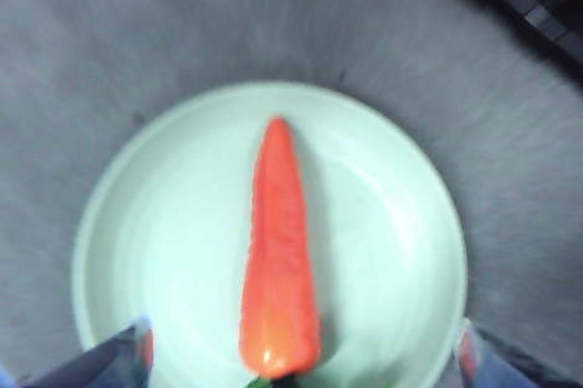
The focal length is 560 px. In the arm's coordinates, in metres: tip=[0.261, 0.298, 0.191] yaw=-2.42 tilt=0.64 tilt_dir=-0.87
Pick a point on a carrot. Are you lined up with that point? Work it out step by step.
Carrot: pixel (279, 254)
Where the gripper would land if lowered vertically: (299, 360)
Gap right in the picture ~ -0.011 m
Gap up in the picture ~ 0.050 m
Picture right, in the arm's axes = (cos(yaw), sin(yaw)) = (cos(-2.42), sin(-2.42)) = (-0.751, -0.661)
Picture up, in the arm's axes = (-sin(yaw), cos(yaw)) = (0.661, -0.751)
Move = gap right * picture right + gap up * picture up = -0.011 * (-0.751, -0.661) + 0.050 * (0.661, -0.751) = (0.041, -0.030) m
New position = tip + move = (0.261, 0.298) + (0.041, -0.030) = (0.302, 0.268) m
Distance to move = sqrt(0.041**2 + (-0.030)**2) = 0.051 m
Lined up (within 0.02 m)? 0.051 >= 0.02, so no
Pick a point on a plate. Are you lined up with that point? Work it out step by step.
Plate: pixel (174, 230)
Where the gripper would land if lowered vertically: (299, 360)
Gap right in the picture ~ -0.072 m
Gap up in the picture ~ 0.070 m
Picture right, in the arm's axes = (cos(yaw), sin(yaw)) = (cos(-2.42), sin(-2.42)) = (-0.751, -0.661)
Picture up, in the arm's axes = (-sin(yaw), cos(yaw)) = (0.661, -0.751)
Move = gap right * picture right + gap up * picture up = -0.072 * (-0.751, -0.661) + 0.070 * (0.661, -0.751) = (0.100, -0.005) m
New position = tip + move = (0.261, 0.298) + (0.100, -0.005) = (0.361, 0.293) m
Distance to move = sqrt(0.100**2 + (-0.005)**2) = 0.100 m
Lined up (within 0.02 m)? 0.100 >= 0.02, so no
